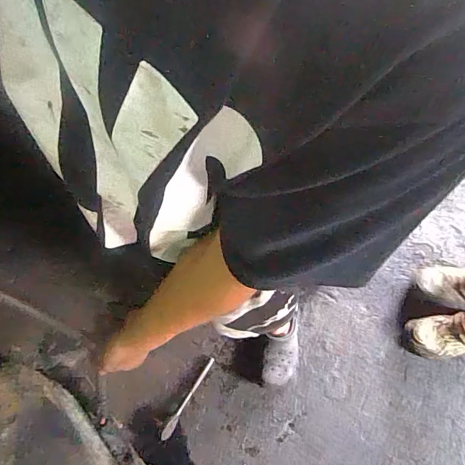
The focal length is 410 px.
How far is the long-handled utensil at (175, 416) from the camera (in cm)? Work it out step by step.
Edge pixels: (210, 357), (161, 441)
Real size ≈ 27.4 cm
Apparent size = √((210 - 161)² + (441 - 357)²) = 97 px
Distance from the camera = focal length × real size / apparent size = 410 × 27.4 / 97 = 115.8 cm
